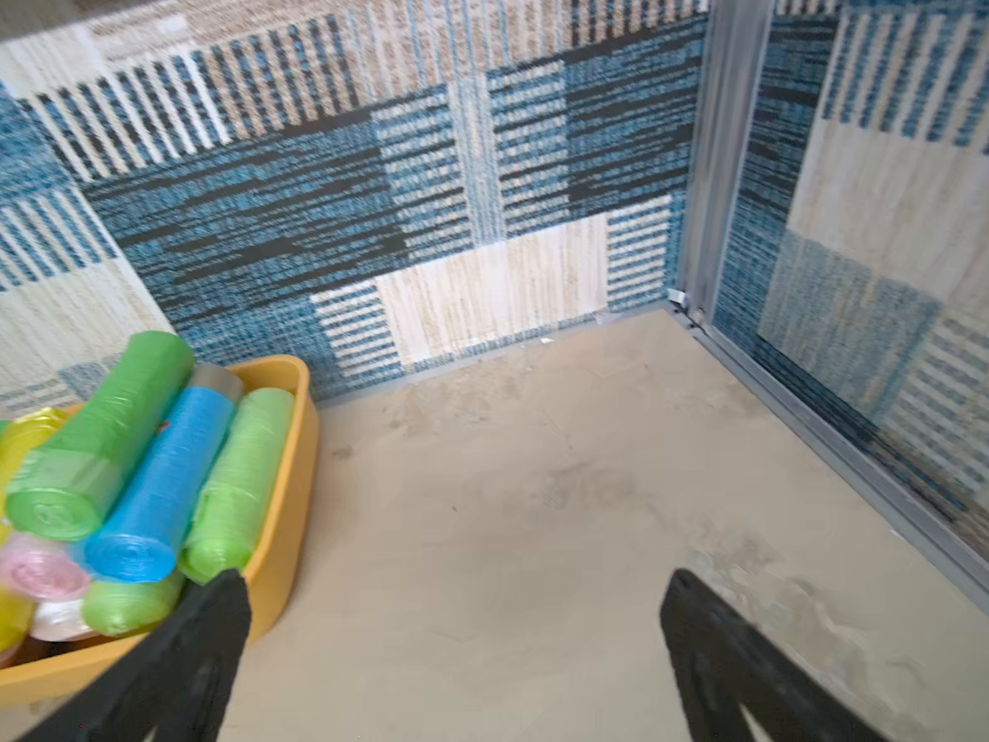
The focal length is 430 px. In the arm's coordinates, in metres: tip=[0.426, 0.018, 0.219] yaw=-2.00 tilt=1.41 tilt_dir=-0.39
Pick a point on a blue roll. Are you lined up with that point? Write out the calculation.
Blue roll: at (132, 548)
Spot straight below the gripper: below the image
Gap right in the image ≈ -0.212 m
Gap up in the image ≈ 0.091 m
Image right, in the arm's axes = (cos(yaw), sin(yaw)) = (cos(-2.00), sin(-2.00)) = (-0.416, -0.909)
Image up, in the arm's axes = (-sin(yaw), cos(yaw)) = (0.909, -0.416)
Move = gap right × image right + gap up × image up = -0.212 × (-0.416, -0.909) + 0.091 × (0.909, -0.416) = (0.171, 0.155) m
New position = tip + move = (0.426, 0.018) + (0.171, 0.155) = (0.597, 0.173) m
Length of the move = √(0.171² + 0.155²) = 0.231 m
Lined up (within 0.02 m)? 0.231 ≥ 0.02, so no
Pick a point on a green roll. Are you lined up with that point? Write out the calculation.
Green roll: at (74, 472)
Spot straight below the gripper: below the image
Gap right in the image ≈ -0.223 m
Gap up in the image ≈ 0.106 m
Image right, in the arm's axes = (cos(yaw), sin(yaw)) = (cos(-2.00), sin(-2.00)) = (-0.416, -0.909)
Image up, in the arm's axes = (-sin(yaw), cos(yaw)) = (0.909, -0.416)
Move = gap right × image right + gap up × image up = -0.223 × (-0.416, -0.909) + 0.106 × (0.909, -0.416) = (0.189, 0.159) m
New position = tip + move = (0.426, 0.018) + (0.189, 0.159) = (0.615, 0.177) m
Length of the move = √(0.189² + 0.159²) = 0.247 m
Lined up (within 0.02 m)? 0.247 ≥ 0.02, so no
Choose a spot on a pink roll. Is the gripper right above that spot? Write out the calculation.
Pink roll: at (36, 567)
Spot straight below the gripper: below the image
Gap right in the image ≈ -0.263 m
Gap up in the image ≈ 0.082 m
Image right, in the arm's axes = (cos(yaw), sin(yaw)) = (cos(-2.00), sin(-2.00)) = (-0.416, -0.909)
Image up, in the arm's axes = (-sin(yaw), cos(yaw)) = (0.909, -0.416)
Move = gap right × image right + gap up × image up = -0.263 × (-0.416, -0.909) + 0.082 × (0.909, -0.416) = (0.184, 0.205) m
New position = tip + move = (0.426, 0.018) + (0.184, 0.205) = (0.610, 0.223) m
Length of the move = √(0.184² + 0.205²) = 0.275 m
Lined up (within 0.02 m)? 0.275 ≥ 0.02, so no
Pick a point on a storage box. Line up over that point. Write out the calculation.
Storage box: at (53, 677)
Spot straight below the gripper: below the image
Gap right in the image ≈ -0.277 m
Gap up in the image ≈ 0.053 m
Image right, in the arm's axes = (cos(yaw), sin(yaw)) = (cos(-2.00), sin(-2.00)) = (-0.416, -0.909)
Image up, in the arm's axes = (-sin(yaw), cos(yaw)) = (0.909, -0.416)
Move = gap right × image right + gap up × image up = -0.277 × (-0.416, -0.909) + 0.053 × (0.909, -0.416) = (0.163, 0.230) m
New position = tip + move = (0.426, 0.018) + (0.163, 0.230) = (0.589, 0.248) m
Length of the move = √(0.163² + 0.230²) = 0.282 m
Lined up to begin with (within 0.02 m)? 0.282 ≥ 0.02, so no
